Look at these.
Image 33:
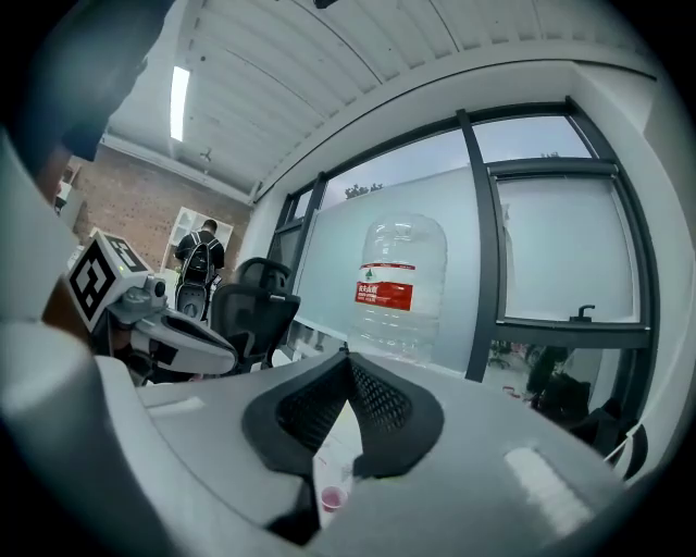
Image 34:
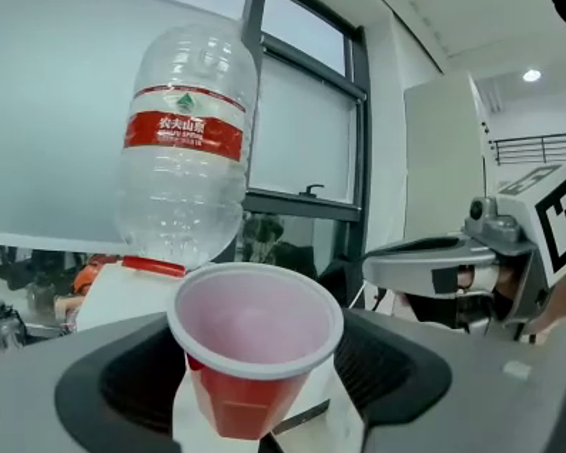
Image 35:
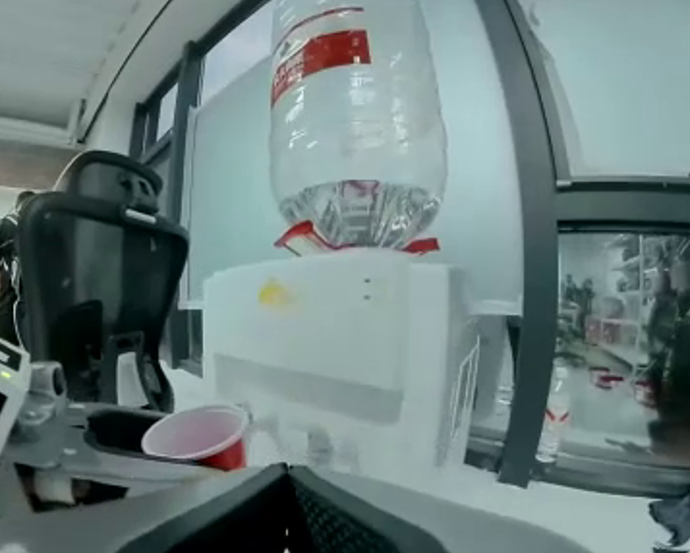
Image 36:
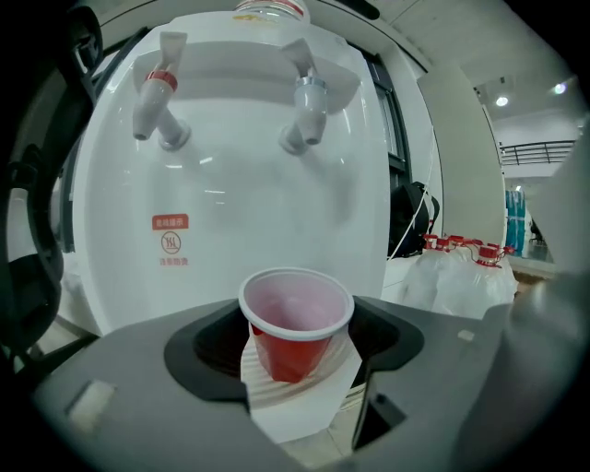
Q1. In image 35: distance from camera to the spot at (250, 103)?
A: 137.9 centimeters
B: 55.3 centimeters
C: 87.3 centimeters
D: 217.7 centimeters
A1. A: 137.9 centimeters

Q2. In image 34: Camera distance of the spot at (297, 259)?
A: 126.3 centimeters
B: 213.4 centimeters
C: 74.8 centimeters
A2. A: 126.3 centimeters

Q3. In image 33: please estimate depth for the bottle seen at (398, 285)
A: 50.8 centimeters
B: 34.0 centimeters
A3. B: 34.0 centimeters

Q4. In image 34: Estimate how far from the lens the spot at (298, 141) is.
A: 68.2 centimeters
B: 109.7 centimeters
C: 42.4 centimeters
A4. B: 109.7 centimeters

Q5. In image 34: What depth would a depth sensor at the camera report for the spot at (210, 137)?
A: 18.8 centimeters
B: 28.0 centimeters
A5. B: 28.0 centimeters

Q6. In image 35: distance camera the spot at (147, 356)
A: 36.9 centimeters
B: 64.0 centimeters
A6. B: 64.0 centimeters

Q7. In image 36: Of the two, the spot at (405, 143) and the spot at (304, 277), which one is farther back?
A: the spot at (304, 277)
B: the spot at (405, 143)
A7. B: the spot at (405, 143)

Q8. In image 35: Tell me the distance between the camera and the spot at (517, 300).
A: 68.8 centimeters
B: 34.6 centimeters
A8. A: 68.8 centimeters

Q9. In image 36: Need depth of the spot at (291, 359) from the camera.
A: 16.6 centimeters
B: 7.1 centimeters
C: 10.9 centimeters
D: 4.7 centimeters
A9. B: 7.1 centimeters

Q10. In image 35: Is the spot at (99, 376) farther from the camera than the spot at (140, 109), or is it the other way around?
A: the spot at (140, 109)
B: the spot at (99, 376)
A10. A: the spot at (140, 109)

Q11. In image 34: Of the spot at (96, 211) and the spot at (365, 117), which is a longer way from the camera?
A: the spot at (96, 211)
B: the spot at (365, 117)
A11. B: the spot at (365, 117)

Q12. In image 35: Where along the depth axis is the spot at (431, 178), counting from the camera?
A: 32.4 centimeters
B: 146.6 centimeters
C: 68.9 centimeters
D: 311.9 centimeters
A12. A: 32.4 centimeters

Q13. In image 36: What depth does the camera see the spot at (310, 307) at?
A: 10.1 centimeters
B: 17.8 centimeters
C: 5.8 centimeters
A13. A: 10.1 centimeters

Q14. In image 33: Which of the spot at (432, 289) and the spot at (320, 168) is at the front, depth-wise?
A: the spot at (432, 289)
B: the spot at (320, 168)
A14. A: the spot at (432, 289)

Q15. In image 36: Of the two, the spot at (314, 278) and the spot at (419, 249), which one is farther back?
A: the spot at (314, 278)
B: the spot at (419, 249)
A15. B: the spot at (419, 249)

